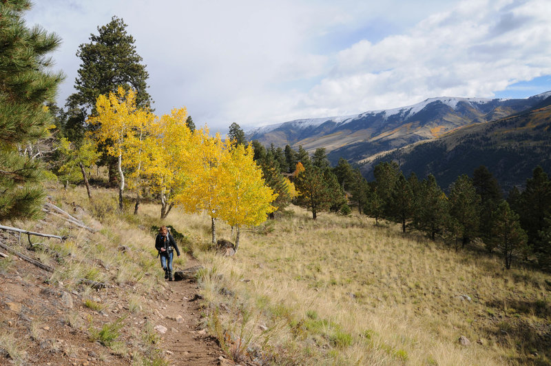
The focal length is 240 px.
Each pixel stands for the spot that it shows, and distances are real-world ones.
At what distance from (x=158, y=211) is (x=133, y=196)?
28.7 ft

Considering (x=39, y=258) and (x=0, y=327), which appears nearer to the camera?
(x=0, y=327)

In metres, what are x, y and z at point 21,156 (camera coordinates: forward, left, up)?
(5.12, 5.37, 0.55)

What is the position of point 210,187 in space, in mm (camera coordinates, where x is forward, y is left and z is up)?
(18297, 4921, -365)

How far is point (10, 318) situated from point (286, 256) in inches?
790

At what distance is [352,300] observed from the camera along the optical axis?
16.2 meters

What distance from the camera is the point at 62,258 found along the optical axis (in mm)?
6188

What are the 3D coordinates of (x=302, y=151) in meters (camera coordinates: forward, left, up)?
(71.38, -8.02, 9.34)

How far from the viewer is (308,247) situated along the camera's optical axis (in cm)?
2606

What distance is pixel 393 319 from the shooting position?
39.6 feet

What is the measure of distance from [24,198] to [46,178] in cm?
56

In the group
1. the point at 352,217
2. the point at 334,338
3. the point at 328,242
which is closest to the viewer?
the point at 334,338

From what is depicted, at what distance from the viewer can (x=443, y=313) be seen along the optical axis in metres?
17.0

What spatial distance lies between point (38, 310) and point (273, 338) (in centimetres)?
436

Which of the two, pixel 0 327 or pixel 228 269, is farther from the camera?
pixel 228 269

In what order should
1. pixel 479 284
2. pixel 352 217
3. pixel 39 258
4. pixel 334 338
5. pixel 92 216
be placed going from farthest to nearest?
1. pixel 352 217
2. pixel 479 284
3. pixel 92 216
4. pixel 334 338
5. pixel 39 258

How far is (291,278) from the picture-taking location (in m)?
17.4

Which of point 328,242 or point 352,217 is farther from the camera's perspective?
point 352,217

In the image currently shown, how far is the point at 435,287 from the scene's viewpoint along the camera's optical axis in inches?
806

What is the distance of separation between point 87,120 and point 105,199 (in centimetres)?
669

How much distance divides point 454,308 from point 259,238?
17555 millimetres

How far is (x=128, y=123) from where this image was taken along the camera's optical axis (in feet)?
57.6

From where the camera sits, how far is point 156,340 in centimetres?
453
